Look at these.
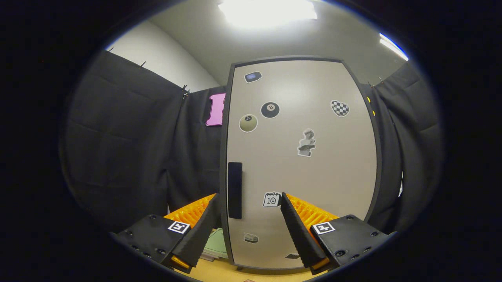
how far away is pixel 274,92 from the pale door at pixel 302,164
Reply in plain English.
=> 205 mm
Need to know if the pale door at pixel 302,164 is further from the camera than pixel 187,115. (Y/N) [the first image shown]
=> N
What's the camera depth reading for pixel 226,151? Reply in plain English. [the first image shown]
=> Its depth is about 286 mm.
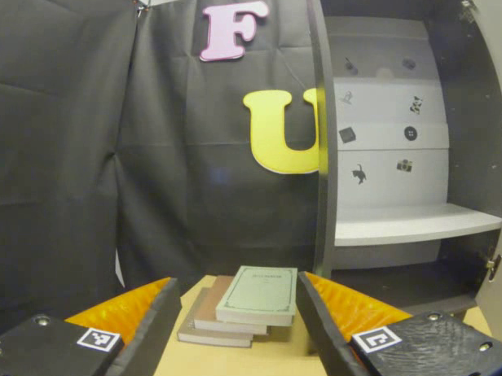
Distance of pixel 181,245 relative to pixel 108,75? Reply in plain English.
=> Somewhere around 869 mm.
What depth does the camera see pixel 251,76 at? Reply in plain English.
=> Depth: 901 mm.
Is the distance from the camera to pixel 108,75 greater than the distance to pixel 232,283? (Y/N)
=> Y
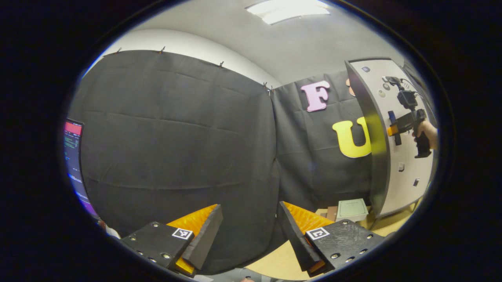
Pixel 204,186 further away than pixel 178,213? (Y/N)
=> Y
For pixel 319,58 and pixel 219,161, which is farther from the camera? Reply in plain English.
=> Pixel 319,58 sits farther back.
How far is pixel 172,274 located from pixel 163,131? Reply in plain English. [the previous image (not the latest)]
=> 676 mm
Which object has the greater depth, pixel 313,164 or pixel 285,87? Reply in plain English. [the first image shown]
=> Pixel 285,87 lies farther out.
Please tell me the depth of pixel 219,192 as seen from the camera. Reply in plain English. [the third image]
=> 647 mm, roughly.
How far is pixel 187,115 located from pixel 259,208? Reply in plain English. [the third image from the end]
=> approx 1090 mm
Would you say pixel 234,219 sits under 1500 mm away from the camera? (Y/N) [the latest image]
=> Y
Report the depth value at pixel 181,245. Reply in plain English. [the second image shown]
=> I'd estimate 1013 mm.
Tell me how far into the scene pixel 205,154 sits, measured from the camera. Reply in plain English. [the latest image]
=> It's 656 mm away.
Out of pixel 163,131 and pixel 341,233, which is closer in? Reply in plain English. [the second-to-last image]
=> Pixel 341,233 sits closer.
